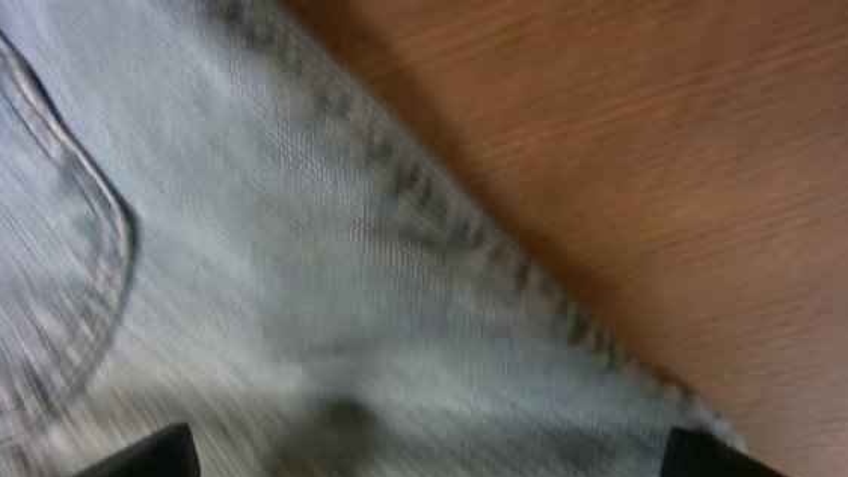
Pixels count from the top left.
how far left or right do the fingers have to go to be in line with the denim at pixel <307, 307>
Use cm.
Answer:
3 centimetres to the left.
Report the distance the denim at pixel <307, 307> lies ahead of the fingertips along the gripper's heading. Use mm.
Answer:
Approx. 25 millimetres.
